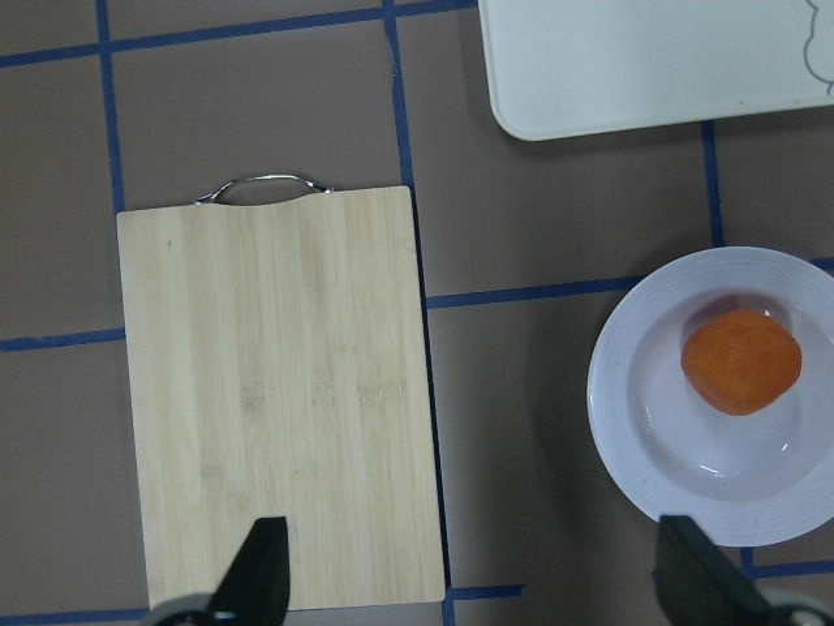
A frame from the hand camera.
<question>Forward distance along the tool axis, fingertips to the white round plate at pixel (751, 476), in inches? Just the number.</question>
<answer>11.7</answer>
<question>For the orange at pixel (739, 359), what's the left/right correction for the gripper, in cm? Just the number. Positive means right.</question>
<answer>20.2</answer>
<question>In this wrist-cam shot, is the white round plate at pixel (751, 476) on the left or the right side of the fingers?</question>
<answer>right</answer>
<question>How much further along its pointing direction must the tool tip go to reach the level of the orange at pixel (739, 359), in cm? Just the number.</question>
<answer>25.3</answer>
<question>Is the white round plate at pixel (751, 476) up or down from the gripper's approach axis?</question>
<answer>down</answer>
